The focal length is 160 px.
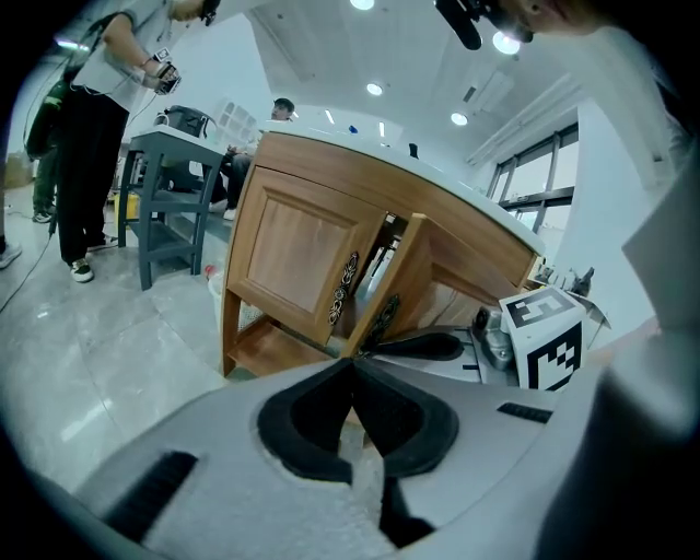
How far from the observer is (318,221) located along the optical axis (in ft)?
0.900

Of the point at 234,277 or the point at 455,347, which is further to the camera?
the point at 234,277

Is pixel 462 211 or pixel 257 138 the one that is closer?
pixel 462 211

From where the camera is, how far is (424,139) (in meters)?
4.521

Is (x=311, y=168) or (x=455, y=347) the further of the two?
(x=311, y=168)

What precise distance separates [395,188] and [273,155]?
230 millimetres

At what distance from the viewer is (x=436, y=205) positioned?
8.98 inches

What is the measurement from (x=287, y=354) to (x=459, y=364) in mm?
582

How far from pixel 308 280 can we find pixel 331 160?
0.704 feet

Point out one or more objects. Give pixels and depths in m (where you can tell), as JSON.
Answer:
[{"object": "open door", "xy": [409, 278]}, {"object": "closed door", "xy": [296, 256], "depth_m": 0.298}]

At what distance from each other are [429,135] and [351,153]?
695.9cm

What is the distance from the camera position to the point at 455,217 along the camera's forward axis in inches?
8.92

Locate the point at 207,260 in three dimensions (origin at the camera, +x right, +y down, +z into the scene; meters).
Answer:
(-0.862, -0.098, 0.821)

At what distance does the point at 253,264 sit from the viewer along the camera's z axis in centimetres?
32.2

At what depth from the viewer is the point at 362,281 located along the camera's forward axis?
11.20 inches

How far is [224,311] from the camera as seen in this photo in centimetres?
37.4

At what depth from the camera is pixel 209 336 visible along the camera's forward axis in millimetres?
567

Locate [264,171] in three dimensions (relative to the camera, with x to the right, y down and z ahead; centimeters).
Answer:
(-16.2, -20.2, 26.4)
